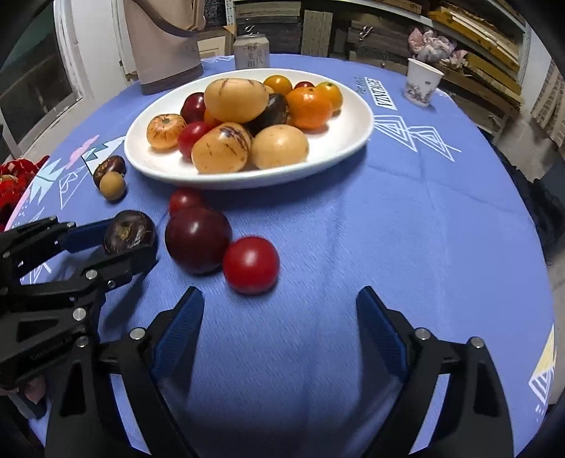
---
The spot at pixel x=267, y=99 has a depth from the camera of 132 millimeters.
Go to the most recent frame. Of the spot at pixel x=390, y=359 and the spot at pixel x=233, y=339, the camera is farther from the spot at pixel x=233, y=339.
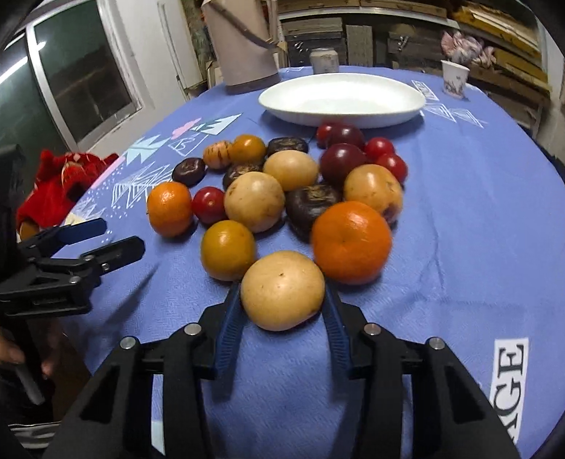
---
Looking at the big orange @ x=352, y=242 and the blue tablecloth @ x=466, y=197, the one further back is the blue tablecloth.
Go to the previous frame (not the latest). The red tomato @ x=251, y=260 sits 105 millimeters from the camera.
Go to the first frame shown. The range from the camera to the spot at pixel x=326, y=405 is 84 millimeters.
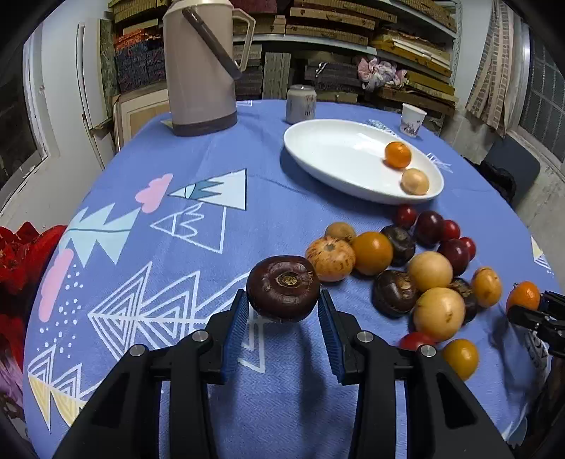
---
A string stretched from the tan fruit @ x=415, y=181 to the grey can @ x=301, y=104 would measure 287 millimeters.
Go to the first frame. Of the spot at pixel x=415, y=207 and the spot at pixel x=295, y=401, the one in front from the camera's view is the spot at pixel x=295, y=401.
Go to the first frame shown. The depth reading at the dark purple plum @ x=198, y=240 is 108 millimeters.
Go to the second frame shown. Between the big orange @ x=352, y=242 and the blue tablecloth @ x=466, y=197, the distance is 146 millimeters.
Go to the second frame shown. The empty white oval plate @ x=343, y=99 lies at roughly 328 millimeters from the camera.
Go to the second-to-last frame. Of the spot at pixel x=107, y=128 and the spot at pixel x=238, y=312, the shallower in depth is the spot at pixel x=238, y=312.
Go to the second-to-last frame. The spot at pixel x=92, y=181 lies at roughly 508 millimeters from the camera.
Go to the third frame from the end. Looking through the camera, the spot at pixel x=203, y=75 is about 375 millimeters away.
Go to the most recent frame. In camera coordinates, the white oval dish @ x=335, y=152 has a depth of 335 millimeters.
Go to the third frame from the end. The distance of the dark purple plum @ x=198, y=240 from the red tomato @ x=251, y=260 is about 30 millimeters.
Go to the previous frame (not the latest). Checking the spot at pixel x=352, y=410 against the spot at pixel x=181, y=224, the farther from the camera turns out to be the spot at pixel x=181, y=224.
